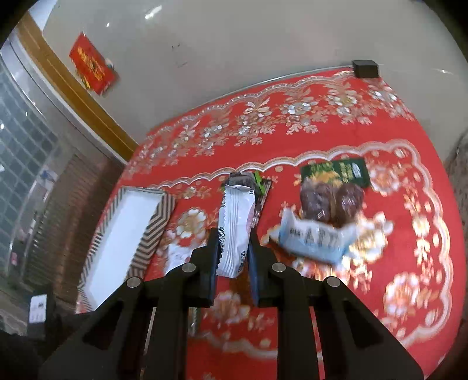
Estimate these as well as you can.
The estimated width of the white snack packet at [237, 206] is 2 centimetres.
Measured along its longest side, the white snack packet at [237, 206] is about 6 centimetres.
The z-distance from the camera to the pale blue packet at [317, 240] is 16 centimetres.
